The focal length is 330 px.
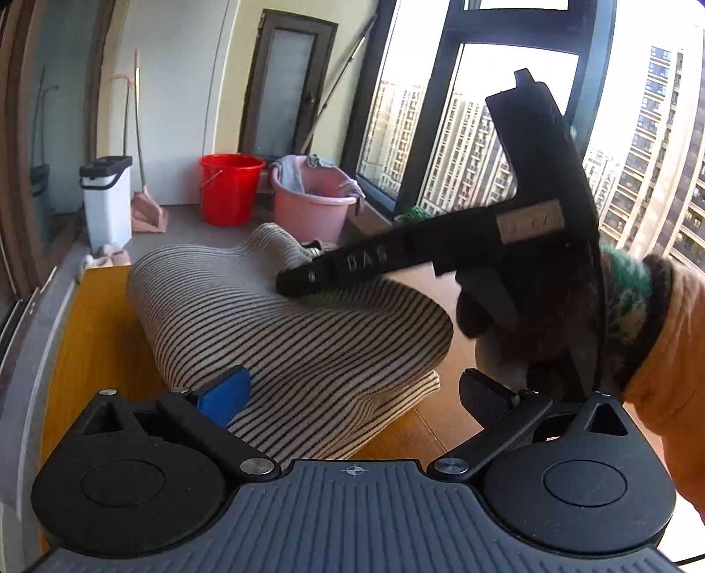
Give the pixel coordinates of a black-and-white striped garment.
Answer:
(286, 326)

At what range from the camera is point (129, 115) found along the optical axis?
1.140 meters

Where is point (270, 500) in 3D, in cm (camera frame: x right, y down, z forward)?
(-1.6, 3.9, 5.1)

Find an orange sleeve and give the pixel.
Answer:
(661, 353)

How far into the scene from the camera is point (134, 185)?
53.26 inches

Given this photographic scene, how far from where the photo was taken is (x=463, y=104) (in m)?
1.122

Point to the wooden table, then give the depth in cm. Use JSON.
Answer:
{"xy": [88, 335], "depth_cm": 20.2}

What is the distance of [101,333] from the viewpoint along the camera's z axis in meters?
0.208

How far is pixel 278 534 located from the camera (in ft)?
0.144

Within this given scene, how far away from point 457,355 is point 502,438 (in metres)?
0.226

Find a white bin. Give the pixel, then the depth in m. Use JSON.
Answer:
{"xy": [105, 199], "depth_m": 0.976}

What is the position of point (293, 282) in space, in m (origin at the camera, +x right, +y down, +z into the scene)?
(-0.031, -0.004, 0.169)

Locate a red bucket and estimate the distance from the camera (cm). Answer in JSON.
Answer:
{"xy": [229, 190], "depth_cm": 143.9}

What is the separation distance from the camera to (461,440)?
20.2 centimetres

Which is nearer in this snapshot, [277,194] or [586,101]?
[586,101]

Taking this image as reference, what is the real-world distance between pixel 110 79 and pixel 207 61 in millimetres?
533

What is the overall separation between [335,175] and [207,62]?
37.29 inches

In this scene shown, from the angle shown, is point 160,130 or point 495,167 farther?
point 160,130

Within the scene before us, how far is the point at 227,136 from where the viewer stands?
1573mm

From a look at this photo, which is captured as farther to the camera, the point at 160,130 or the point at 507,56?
the point at 160,130

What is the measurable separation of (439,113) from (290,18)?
1010 mm

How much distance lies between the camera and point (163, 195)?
1.548m

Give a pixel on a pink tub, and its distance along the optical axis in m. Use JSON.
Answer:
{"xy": [308, 203], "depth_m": 1.369}
